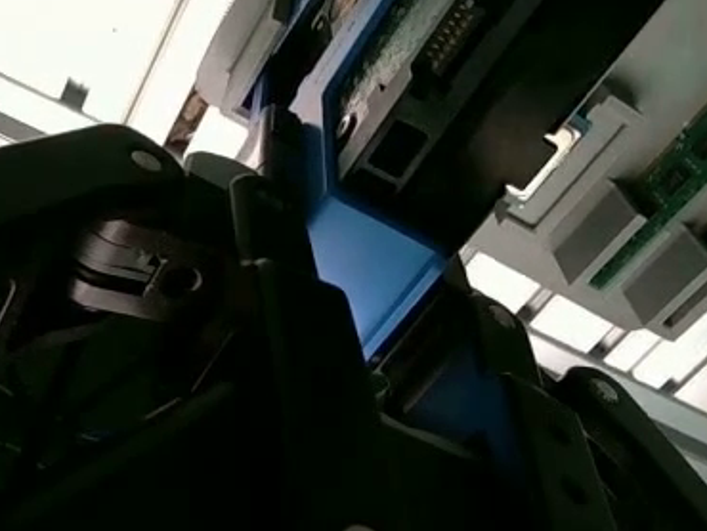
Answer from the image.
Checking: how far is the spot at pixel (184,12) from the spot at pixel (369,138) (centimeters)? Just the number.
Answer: 15.4
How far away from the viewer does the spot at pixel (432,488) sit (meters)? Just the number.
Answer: 0.088
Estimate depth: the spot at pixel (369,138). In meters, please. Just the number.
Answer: 0.121
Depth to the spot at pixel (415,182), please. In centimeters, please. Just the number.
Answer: 12.2
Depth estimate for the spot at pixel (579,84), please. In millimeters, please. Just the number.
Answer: 113
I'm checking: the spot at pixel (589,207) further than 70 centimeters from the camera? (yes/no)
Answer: no
